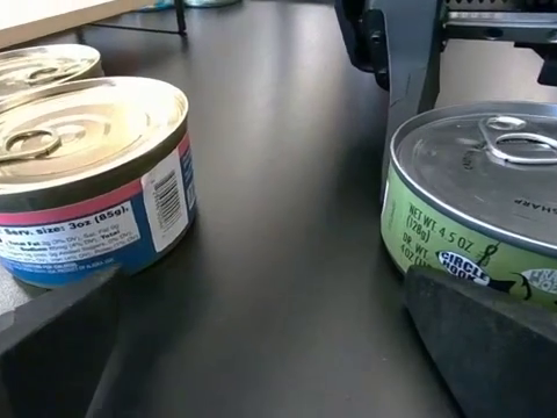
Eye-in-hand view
In the picture from the camera on the wrist, what's the up/down difference between the green tin @ (x=511, y=199) and the gripper's direction line? Roughly is fine.

1 inch up.

In this wrist-cam shot, is the green tin @ (x=511, y=199) right of the fingers? Write 1 for yes and 0 for no.

1

